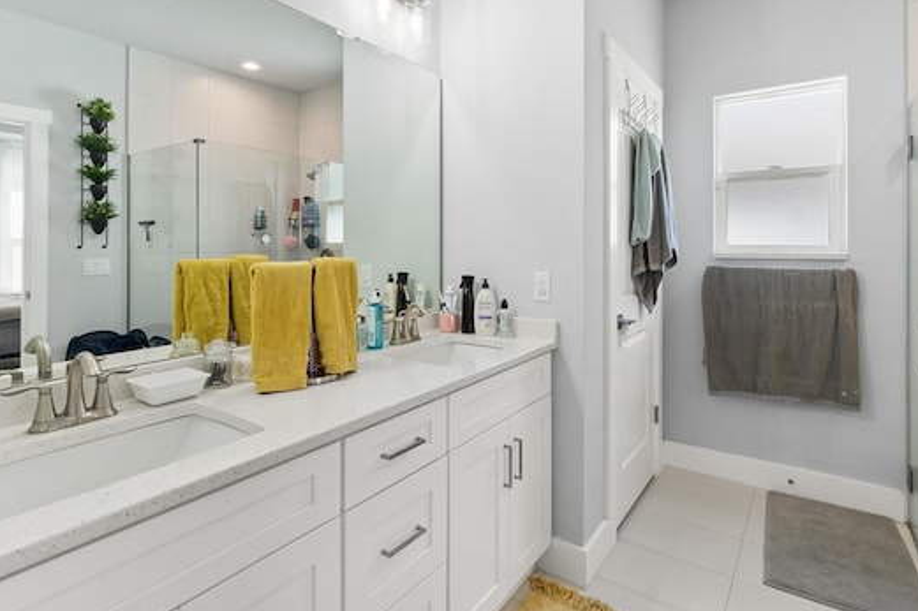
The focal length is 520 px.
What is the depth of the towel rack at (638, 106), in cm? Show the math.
Edge pixels: (630, 80), (630, 132)
Actual size: about 25.4 cm
Size in the image = 132 - 80 = 52 px
Distance from the camera = focal length * actual size / size in the image = 520 * 25.4 / 52 = 254.0 cm
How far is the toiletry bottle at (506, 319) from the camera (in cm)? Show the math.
Edge pixels: (505, 298), (505, 336)
Actual size: about 16.1 cm
Size in the image = 336 - 298 = 38 px
Distance from the camera = focal length * actual size / size in the image = 520 * 16.1 / 38 = 220.3 cm
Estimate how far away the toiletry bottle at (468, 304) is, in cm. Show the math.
Edge pixels: (467, 274), (468, 334)
Actual size: about 26.3 cm
Size in the image = sqrt((468 - 467)^2 + (334 - 274)^2) = 60 px
Distance from the camera = focal length * actual size / size in the image = 520 * 26.3 / 60 = 227.9 cm
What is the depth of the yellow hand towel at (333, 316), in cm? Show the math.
Edge pixels: (335, 256), (335, 375)
Actual size: about 36.4 cm
Size in the image = 375 - 256 = 119 px
Distance from the camera = focal length * actual size / size in the image = 520 * 36.4 / 119 = 159.1 cm
